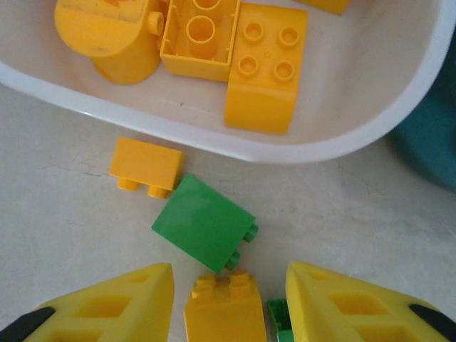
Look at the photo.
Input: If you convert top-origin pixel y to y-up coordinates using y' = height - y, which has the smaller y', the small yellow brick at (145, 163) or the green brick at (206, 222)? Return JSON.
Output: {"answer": "the green brick"}
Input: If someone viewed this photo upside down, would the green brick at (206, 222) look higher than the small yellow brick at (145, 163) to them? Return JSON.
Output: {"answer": "yes"}
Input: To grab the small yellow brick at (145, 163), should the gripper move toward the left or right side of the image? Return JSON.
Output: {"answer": "left"}
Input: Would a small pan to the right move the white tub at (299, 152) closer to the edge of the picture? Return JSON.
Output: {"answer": "no"}
